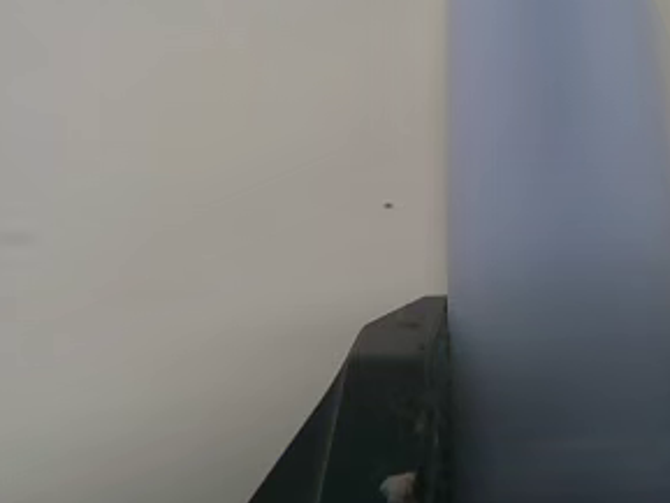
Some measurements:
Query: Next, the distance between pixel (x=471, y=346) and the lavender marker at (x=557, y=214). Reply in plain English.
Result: Around 1.7 cm, point to point.
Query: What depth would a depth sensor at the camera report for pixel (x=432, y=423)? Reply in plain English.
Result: The depth is 6.9 cm.
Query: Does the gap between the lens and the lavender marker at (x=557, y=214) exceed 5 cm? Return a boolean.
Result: True
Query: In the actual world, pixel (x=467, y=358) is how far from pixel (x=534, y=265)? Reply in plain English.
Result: ~1.2 cm
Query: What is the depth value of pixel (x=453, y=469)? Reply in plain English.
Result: Around 7.8 cm.
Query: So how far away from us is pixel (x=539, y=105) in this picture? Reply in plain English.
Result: Its depth is about 9.8 cm.
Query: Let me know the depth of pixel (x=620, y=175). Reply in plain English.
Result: It's about 9.2 cm away.
